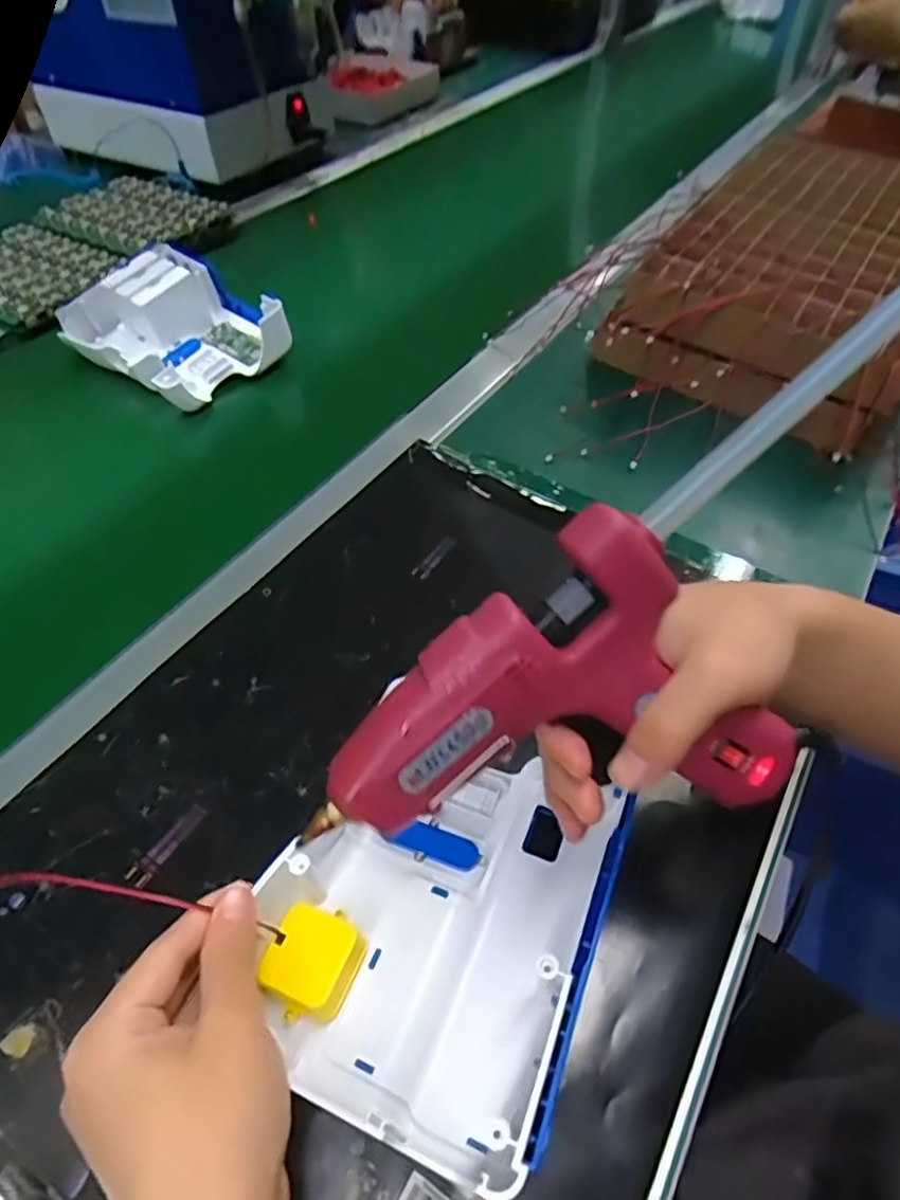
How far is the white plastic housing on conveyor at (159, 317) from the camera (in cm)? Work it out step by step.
Opposite edges: (56, 314), (292, 344)
Actual size ≈ 22.0 cm
Size in pixels = √((292 − 56)² + (344 − 314)²) = 238 px
Focal length ≈ 680 px
Depth = focal length × actual size ÷ size in pixels = 680 × 22.0 ÷ 238 = 62.9 cm
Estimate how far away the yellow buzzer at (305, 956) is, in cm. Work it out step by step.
Opposite edges: (336, 913), (289, 1012)
Actual size ≈ 4.8 cm
Size in pixels = √((336 − 289)² + (1012 − 913)²) = 110 px
Depth = focal length × actual size ÷ size in pixels = 680 × 4.8 ÷ 110 = 29.7 cm
